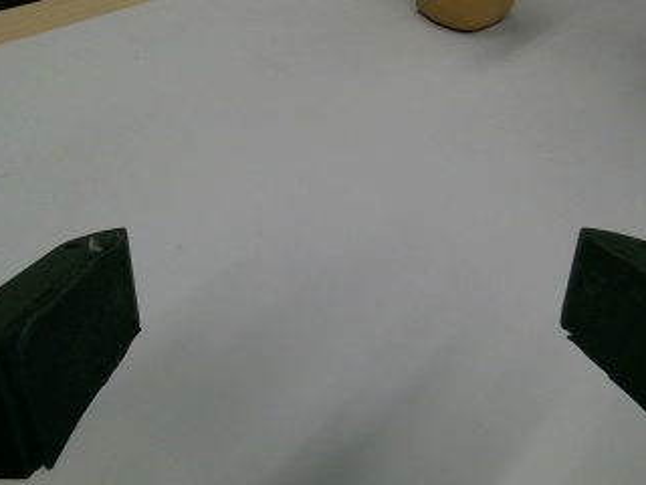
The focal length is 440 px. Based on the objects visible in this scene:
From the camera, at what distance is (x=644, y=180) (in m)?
0.243

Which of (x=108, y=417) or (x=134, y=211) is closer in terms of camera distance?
(x=108, y=417)

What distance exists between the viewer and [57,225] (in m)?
0.200

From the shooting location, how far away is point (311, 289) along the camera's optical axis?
0.187 m

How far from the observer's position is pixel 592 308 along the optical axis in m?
0.087

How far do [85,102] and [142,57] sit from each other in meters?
0.056

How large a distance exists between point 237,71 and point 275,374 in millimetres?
207

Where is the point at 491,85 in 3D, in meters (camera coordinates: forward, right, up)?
(0.294, 0.113, 0.105)

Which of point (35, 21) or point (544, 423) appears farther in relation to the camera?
point (35, 21)

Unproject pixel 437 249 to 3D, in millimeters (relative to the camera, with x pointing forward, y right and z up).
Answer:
(204, 53, -3)

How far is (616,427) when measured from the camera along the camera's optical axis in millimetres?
158

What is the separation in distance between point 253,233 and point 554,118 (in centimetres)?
20.5

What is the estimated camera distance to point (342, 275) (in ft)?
0.630

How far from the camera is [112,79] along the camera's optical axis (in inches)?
10.78

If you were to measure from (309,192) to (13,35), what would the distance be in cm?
29.3

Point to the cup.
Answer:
(461, 15)

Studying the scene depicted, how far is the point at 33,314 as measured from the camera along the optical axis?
0.206 ft
